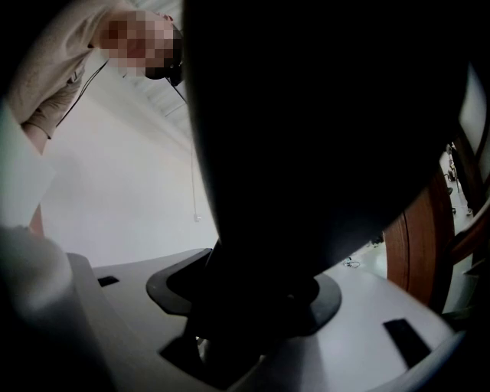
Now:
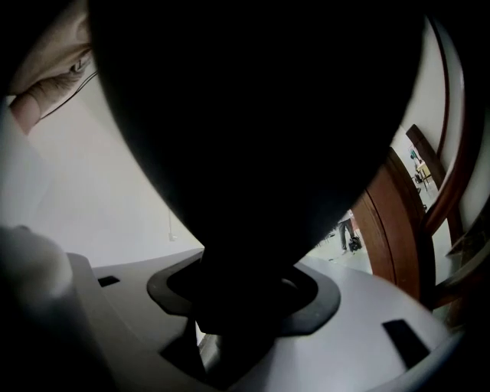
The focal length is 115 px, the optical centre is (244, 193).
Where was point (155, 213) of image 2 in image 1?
[180, 198]
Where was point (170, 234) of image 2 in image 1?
[195, 216]
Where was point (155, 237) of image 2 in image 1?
[180, 220]
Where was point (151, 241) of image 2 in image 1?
[177, 223]
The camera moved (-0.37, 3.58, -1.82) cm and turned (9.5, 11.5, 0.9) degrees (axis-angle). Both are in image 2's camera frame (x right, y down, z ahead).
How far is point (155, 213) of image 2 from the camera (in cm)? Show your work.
In image 1: (180, 198)
Lens distortion: too large to triangulate
Depth by eye ≈ 105.3 cm
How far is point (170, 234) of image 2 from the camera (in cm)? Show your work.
In image 1: (195, 216)
Lens distortion: too large to triangulate
Depth by eye ≈ 117.9 cm
